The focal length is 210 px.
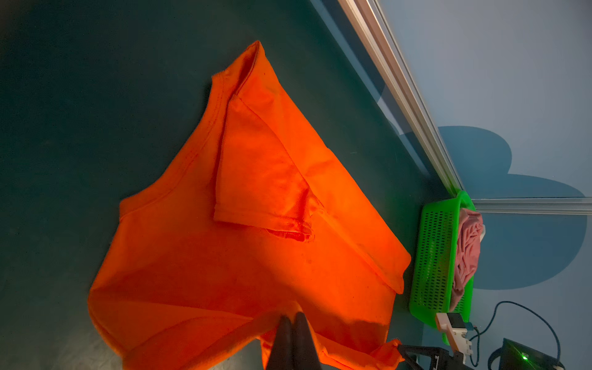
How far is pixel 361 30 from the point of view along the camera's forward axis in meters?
0.278

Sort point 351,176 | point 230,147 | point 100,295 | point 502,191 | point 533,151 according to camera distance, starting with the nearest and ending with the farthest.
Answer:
1. point 100,295
2. point 230,147
3. point 351,176
4. point 533,151
5. point 502,191

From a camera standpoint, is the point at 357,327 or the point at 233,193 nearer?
the point at 233,193

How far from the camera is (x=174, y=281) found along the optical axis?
0.655 ft

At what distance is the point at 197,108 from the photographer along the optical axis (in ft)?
0.698

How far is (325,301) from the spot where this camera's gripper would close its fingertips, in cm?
27.2

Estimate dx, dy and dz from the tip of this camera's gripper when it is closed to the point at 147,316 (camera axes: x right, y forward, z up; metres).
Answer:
(-0.125, 0.084, -0.045)

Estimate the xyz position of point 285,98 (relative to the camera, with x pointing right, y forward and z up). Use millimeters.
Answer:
(-9, 275, 122)

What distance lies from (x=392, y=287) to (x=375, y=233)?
0.150 m

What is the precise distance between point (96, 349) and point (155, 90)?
8.23 inches

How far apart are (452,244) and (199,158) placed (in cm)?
59.2

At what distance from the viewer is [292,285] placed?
0.959 ft

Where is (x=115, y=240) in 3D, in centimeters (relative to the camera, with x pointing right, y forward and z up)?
(-14.6, 17.0, -3.3)

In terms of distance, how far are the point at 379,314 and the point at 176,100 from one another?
1.723 ft

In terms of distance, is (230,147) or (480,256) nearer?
(230,147)

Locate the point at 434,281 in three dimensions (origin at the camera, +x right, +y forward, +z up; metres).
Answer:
(0.366, 0.526, -0.201)

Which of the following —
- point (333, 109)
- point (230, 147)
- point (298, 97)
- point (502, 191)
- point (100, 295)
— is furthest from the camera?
point (502, 191)

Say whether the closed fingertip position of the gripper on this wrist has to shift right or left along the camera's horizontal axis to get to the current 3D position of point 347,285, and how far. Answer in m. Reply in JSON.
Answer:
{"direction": "right", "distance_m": 0.105}

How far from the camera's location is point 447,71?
1.161 feet

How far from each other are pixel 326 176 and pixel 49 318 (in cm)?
31.7

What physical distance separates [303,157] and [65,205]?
0.244m

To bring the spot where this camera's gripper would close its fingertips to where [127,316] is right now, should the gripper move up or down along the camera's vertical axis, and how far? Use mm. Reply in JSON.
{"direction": "down", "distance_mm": 42}

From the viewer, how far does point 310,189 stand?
0.305 metres

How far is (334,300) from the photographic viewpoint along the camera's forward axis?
0.353 m

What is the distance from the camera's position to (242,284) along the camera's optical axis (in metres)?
0.244

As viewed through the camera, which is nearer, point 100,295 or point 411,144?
point 100,295

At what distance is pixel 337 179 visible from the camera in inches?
13.73
